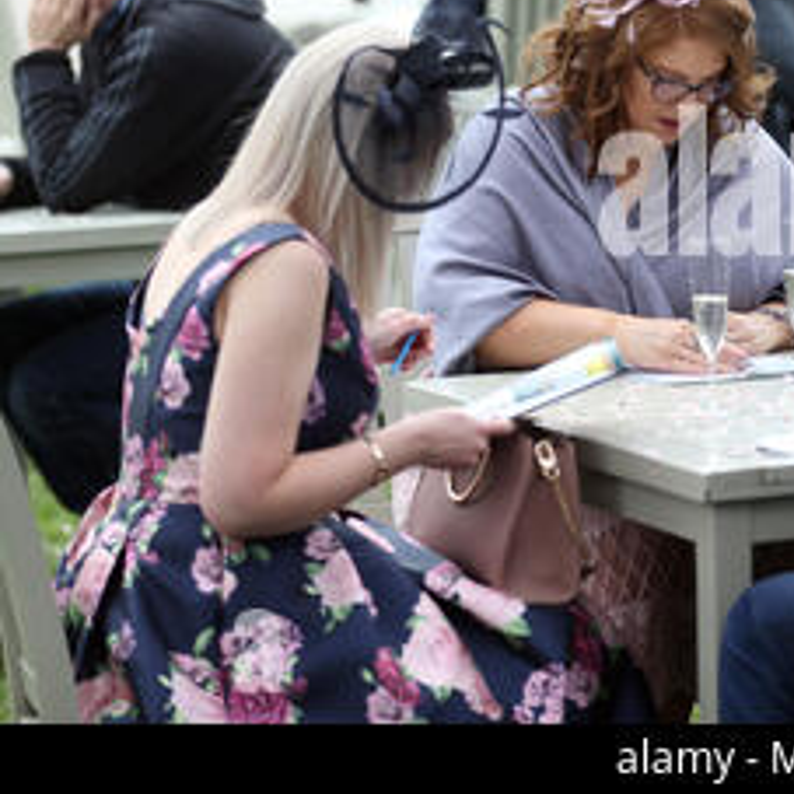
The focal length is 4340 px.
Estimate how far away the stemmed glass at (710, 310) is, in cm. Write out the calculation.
Edge pixels: (710, 242), (710, 363)
Real span ≈ 17.2 cm
Span in pixels = 363 - 242 = 121 px
Depth = focal length × real span / span in pixels = 4340 × 17.2 / 121 = 616.9 cm
